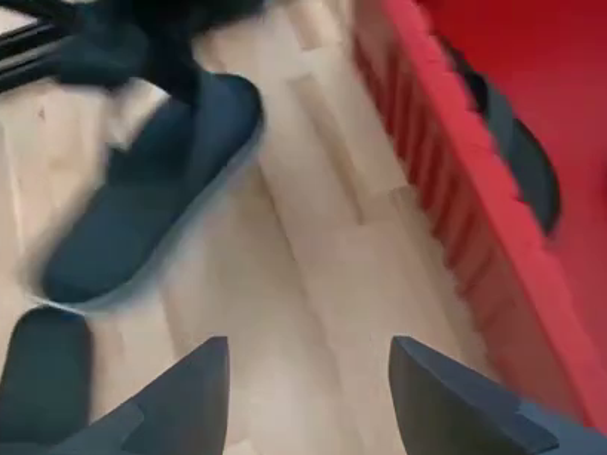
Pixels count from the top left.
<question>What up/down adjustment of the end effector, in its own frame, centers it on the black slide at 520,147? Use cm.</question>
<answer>up by 0.5</answer>
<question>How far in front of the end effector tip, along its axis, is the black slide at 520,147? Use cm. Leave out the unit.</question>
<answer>37.0</answer>
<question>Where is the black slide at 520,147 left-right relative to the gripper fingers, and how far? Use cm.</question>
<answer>right by 22.4</answer>
